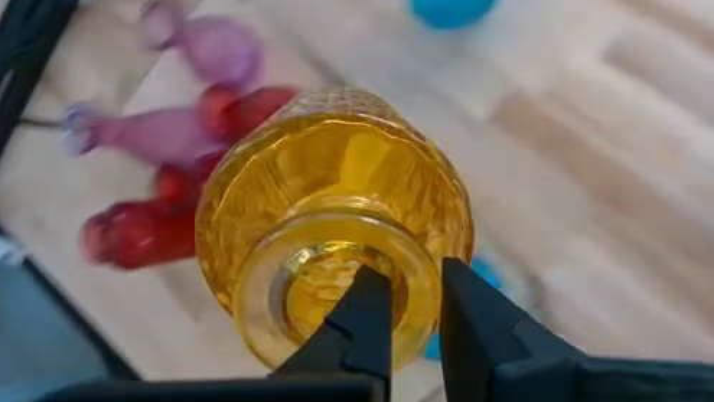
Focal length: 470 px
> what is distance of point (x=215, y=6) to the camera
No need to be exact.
50 cm.
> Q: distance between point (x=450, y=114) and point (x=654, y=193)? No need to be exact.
18 cm.
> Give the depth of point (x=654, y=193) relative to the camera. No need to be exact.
37 cm.
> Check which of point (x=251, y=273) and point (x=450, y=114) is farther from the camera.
Point (x=450, y=114).
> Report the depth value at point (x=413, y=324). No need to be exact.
10 cm.
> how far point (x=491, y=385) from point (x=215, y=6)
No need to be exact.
52 cm.
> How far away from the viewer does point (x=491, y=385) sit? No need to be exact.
7 cm.
